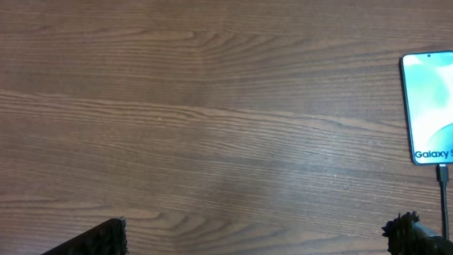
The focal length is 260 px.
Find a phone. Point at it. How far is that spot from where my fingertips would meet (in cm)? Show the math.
Where the fingertips would meet: pixel (249, 234), depth ≈ 9.5 cm
Phone: pixel (436, 113), depth ≈ 35.1 cm
Forward = object depth − fingertip depth = 35.1 − 9.5 = 25.6 cm
Right of the fingertips ≈ 25.5 cm
Down from the fingertips ≈ -7.5 cm
Total distance = √(forward² + right² + down²) = √(25.6² + 25.5² + (-7.5)²) = 36.9 cm
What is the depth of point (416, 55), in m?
0.366
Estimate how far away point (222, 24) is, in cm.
41.3
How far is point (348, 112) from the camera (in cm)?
37.3
